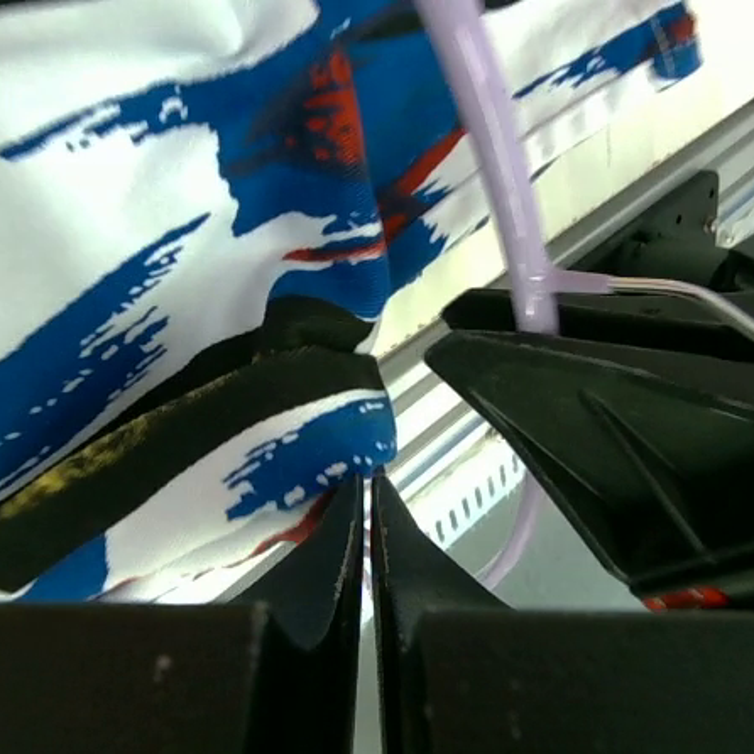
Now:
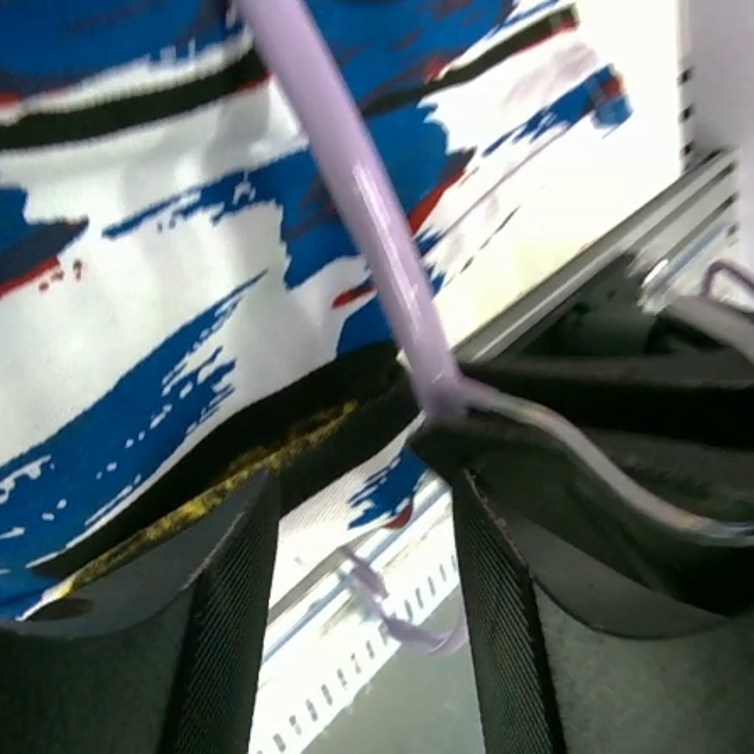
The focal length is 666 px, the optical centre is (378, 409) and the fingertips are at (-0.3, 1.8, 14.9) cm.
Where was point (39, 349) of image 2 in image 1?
out of view
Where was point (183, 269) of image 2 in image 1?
[101, 203]
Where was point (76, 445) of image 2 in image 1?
out of view
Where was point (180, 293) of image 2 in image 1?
[98, 233]
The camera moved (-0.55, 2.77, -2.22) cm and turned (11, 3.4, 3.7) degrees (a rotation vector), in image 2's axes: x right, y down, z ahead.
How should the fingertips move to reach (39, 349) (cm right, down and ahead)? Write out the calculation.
Match in image 1: out of view, so can't triangulate
Estimated depth ≈ 15.4 cm
Right of the camera = (x - centre x) × depth / focal length = (39 - 378) × 15.4 / 666 = -7.8 cm
Down from the camera = (y - centre y) × depth / focal length = (349 - 409) × 15.4 / 666 = -1.4 cm
Offset = (right, down, depth) - fingertips = (-7.8, -1.4, 15.4) - (-0.3, 1.8, 14.9) = (-7.5, -3.2, 0.5) cm
Between the fingers? no
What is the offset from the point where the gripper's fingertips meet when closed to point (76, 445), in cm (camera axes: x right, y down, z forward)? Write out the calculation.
Match in image 1: out of view, so can't triangulate
Estimated depth ≈ 17.0 cm
Right of the camera = (x - centre x) × depth / focal length = (76 - 378) × 17.0 / 666 = -7.7 cm
Down from the camera = (y - centre y) × depth / focal length = (445 - 409) × 17.0 / 666 = 0.9 cm
Offset = (right, down, depth) - fingertips = (-7.7, 0.9, 17.0) - (-0.3, 1.8, 14.9) = (-7.4, -0.9, 2.1) cm
Between the fingers? no
